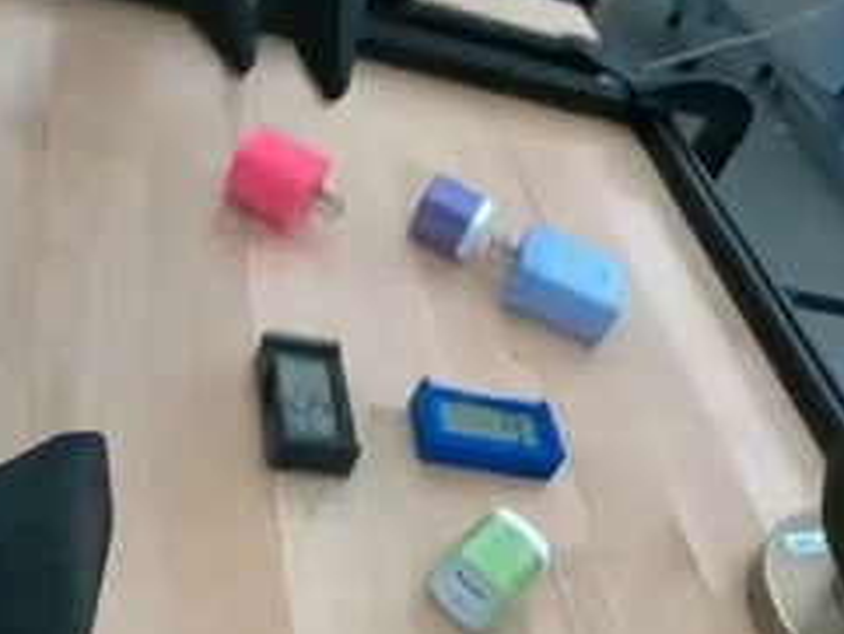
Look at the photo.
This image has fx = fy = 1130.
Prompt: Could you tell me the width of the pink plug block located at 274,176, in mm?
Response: ~45mm

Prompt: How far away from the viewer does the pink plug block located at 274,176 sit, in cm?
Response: ~54.0cm

